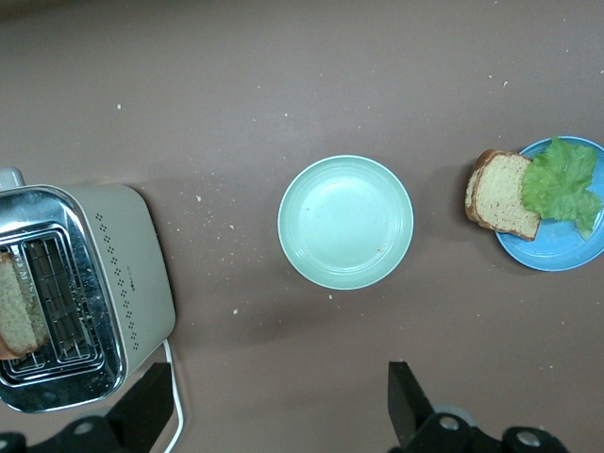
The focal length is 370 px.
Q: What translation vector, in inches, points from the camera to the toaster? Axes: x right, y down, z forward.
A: [-9.2, 0.6, 15.0]
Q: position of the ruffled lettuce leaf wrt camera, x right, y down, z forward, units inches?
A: [13.4, -2.9, 19.1]
